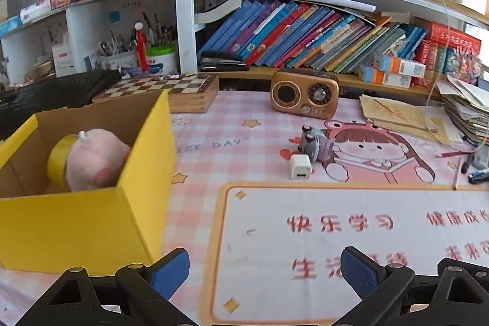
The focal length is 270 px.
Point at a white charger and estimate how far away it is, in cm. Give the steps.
Position in the image: (301, 167)
Edges: (299, 154), (302, 179)
Size in pixels = √((302 − 299)² + (179 − 154)²) = 25 px
Real size ≈ 3.7 cm
Depth = focal length × real size / size in pixels = 270 × 3.7 / 25 = 40.0 cm
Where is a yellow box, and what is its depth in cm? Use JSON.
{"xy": [82, 222], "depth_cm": 19.2}
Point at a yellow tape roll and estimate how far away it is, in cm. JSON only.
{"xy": [58, 159], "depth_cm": 29.1}
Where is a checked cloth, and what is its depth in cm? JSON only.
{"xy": [207, 137], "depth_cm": 47.4}
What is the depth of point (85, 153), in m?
0.26
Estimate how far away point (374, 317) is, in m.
0.06
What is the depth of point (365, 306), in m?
0.07
